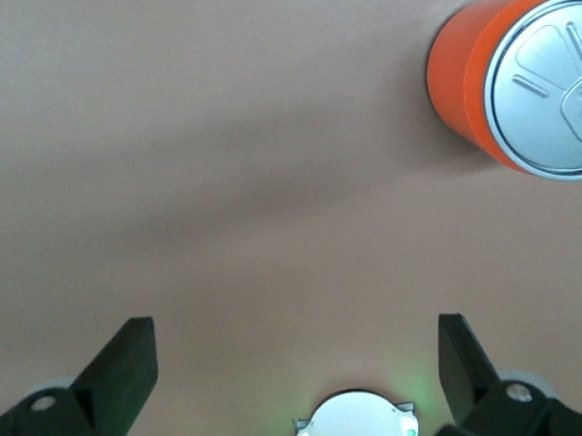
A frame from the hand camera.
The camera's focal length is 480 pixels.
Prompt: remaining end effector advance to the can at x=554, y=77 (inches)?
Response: 10.2 inches

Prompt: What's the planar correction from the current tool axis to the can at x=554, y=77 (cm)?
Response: Right 20.7 centimetres, then up 9.0 centimetres

